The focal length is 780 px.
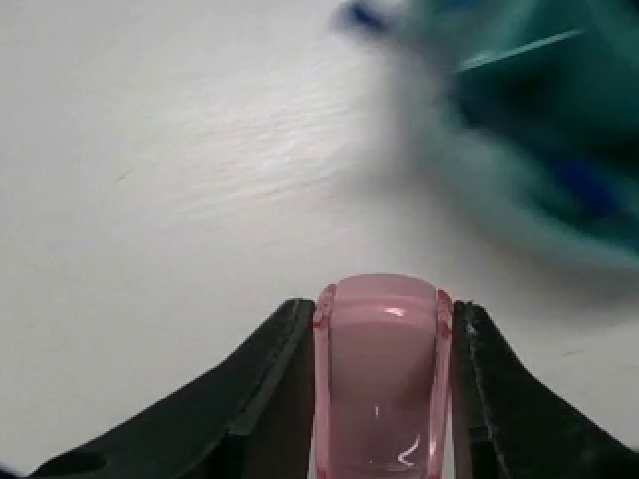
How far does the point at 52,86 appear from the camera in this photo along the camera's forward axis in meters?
0.30

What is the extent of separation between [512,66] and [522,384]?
0.13 m

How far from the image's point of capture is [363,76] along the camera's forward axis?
30.1 centimetres

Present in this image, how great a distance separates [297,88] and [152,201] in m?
0.07

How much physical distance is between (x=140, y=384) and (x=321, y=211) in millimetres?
92

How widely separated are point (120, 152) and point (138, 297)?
54 mm

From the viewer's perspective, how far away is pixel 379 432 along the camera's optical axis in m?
0.14

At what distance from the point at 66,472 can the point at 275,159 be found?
9.10 inches

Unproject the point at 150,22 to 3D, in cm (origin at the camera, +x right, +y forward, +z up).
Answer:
(-6.3, 30.3, 8.2)

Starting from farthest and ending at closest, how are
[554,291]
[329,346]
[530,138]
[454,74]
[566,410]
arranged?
[554,291]
[530,138]
[454,74]
[329,346]
[566,410]

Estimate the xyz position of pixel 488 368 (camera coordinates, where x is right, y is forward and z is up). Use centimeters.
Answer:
(2.3, 10.5, -1.8)

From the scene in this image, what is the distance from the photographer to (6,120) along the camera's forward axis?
0.993 feet

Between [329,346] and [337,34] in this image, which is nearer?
[329,346]

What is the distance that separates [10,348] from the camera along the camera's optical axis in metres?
0.30

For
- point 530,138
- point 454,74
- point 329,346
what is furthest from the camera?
point 530,138

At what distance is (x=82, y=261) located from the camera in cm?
29.9

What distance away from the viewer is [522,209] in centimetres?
20.9

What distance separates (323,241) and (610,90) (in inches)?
5.05

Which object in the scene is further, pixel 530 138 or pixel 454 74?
pixel 530 138

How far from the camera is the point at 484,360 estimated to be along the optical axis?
0.11 metres

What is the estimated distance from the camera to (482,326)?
0.12 meters

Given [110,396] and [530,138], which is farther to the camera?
[110,396]

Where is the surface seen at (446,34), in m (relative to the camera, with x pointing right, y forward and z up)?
(0.040, 0.240, 0.064)
